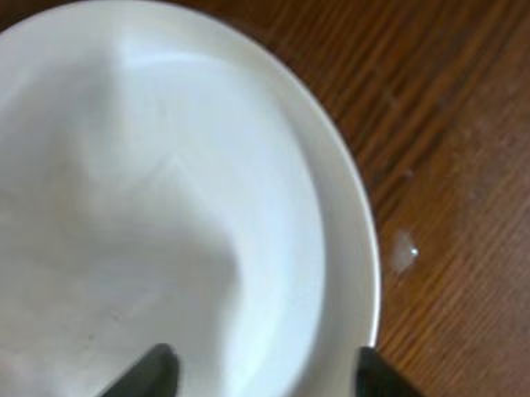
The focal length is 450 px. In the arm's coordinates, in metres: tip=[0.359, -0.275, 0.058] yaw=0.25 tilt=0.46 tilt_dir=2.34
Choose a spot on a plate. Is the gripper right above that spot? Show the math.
Plate: pixel (132, 212)
Where the gripper would land: (304, 300)
Error right in the image ≈ -0.065 m
Error up in the image ≈ 0.028 m
Image right, in the arm's axes = (cos(yaw), sin(yaw)) = (cos(0.25), sin(0.25)) = (0.969, 0.247)
Image up, in the arm's axes = (-sin(yaw), cos(yaw)) = (-0.247, 0.969)
Move = error right × image right + error up × image up = -0.065 × (0.969, 0.247) + 0.028 × (-0.247, 0.969) = (-0.070, 0.011) m
Target = tip + move = (0.359, -0.275) + (-0.070, 0.011) = (0.289, -0.264) m
Distance to move = √((-0.070)² + 0.011²) = 0.071 m
Lined up (within 0.02 m)? 0.071 ≥ 0.02, so no
